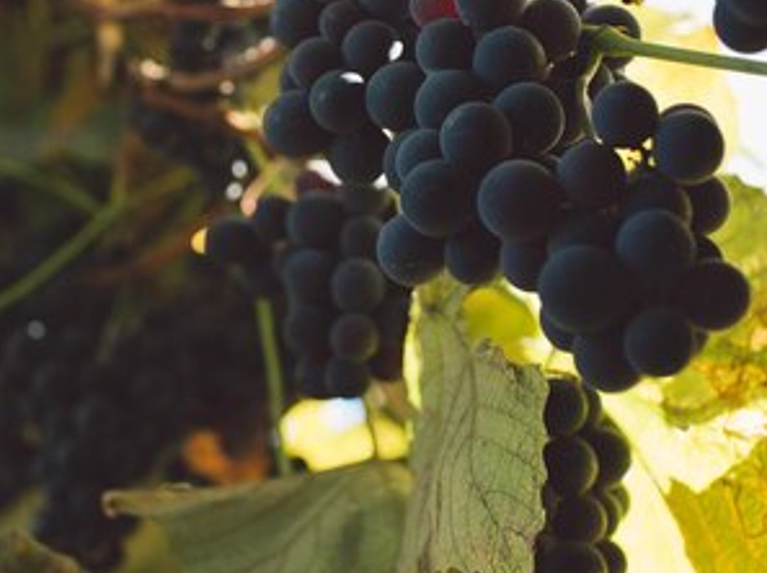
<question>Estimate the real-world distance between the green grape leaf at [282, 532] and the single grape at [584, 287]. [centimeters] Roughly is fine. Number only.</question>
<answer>17</answer>
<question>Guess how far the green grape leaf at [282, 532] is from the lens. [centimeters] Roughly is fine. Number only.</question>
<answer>52</answer>
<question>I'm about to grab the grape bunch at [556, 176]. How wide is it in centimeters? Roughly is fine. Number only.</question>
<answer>7</answer>
